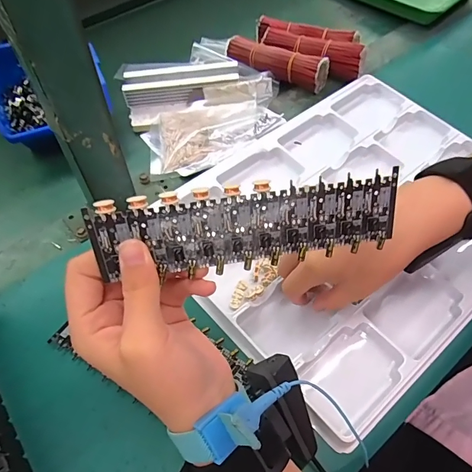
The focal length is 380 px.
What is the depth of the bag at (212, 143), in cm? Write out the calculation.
Opposite edges: (150, 151), (282, 116)
Physical size ~ 15.8 cm
Apparent size = sqrt((282 - 150)**2 + (151 - 116)**2) = 137 px
Distance = focal length * physical size / apparent size = 380 * 15.8 / 137 = 43.8 cm
